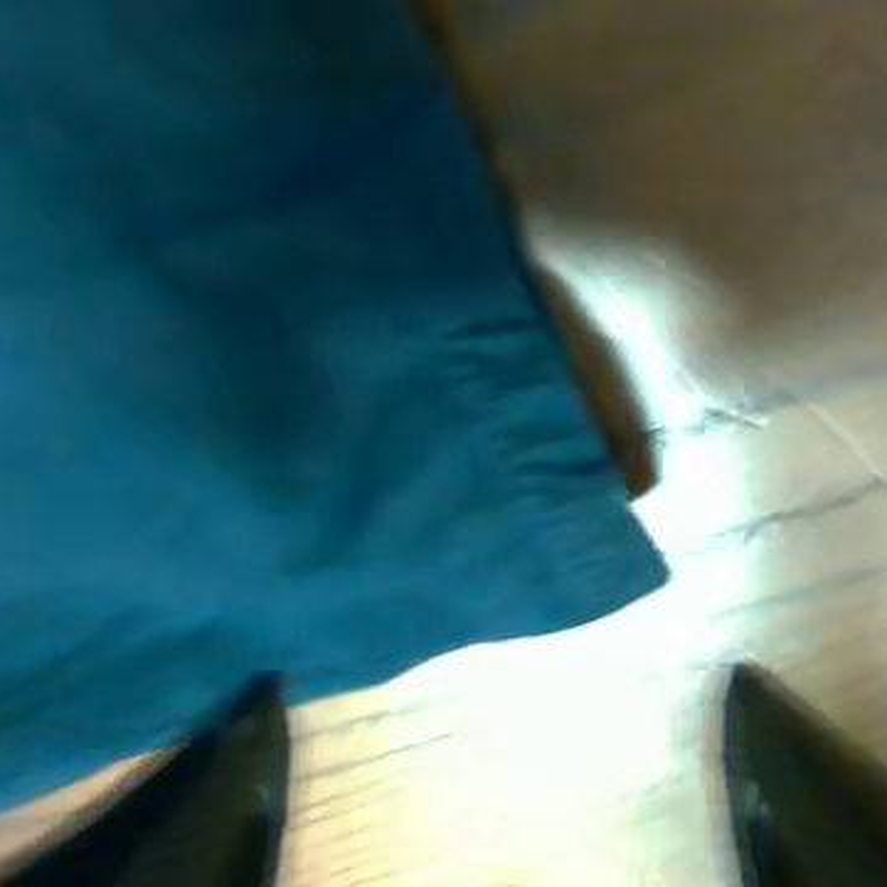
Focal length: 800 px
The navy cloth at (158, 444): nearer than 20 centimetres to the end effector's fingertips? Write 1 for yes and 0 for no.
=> 1
